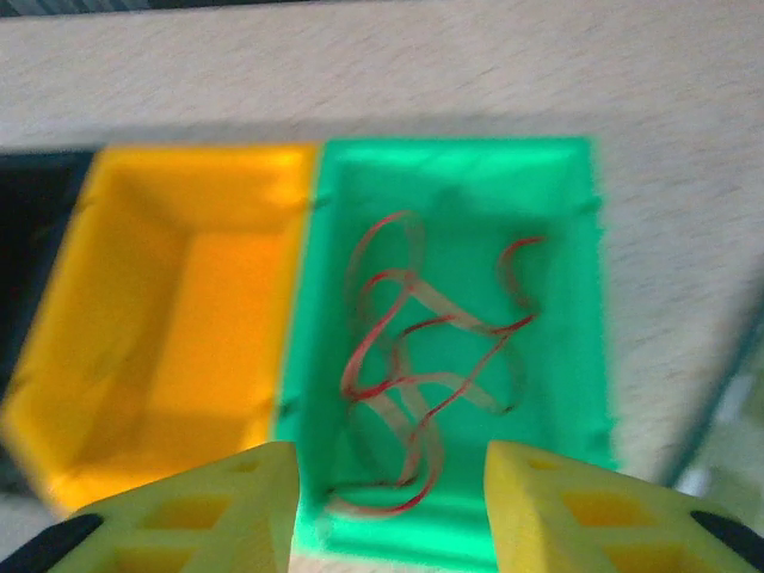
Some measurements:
<question>Between the yellow bin seen at (180, 312) and the image centre, which has the smaller pixel x-coordinate, the centre or the object?</question>
<answer>the object</answer>
<question>Splitting the photo down the middle, which half would be safe to throw away if the part of the green bin seen at (573, 238) is needed, right or left?</question>
<answer>left</answer>
<question>If I push the yellow bin seen at (180, 312) from its left side, will it move toward the centre or away from the centre of the photo?</question>
<answer>toward the centre</answer>
<question>To retreat from the green bin seen at (573, 238), should a gripper at the image's centre head right or left in the picture?</question>
<answer>left</answer>
